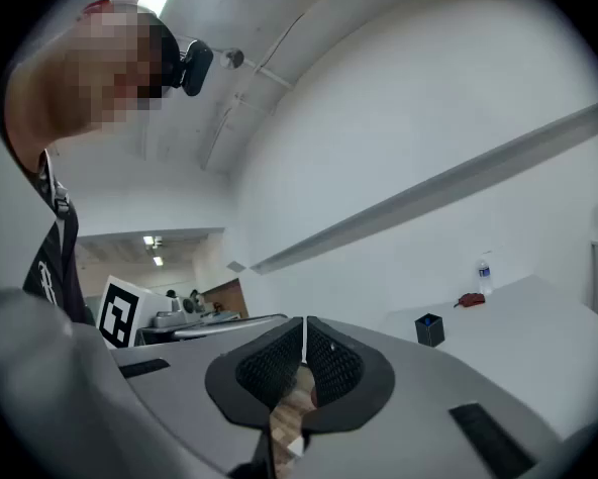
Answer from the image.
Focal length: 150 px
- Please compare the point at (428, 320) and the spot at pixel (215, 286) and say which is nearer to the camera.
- The point at (428, 320) is closer.
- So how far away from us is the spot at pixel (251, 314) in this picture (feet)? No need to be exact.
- About 6ft from the camera.
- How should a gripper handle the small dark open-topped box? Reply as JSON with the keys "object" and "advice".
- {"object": "small dark box", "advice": "Grip it gently by opposite sides and keep it upright so nothing inside falls out."}
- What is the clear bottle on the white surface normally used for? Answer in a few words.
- Holding drinking water
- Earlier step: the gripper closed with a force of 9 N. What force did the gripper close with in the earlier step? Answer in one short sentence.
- The gripper closed with a force of 9 N.
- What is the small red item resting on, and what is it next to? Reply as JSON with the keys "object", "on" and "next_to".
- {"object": "small red item", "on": "white surface", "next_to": "plastic bottle"}
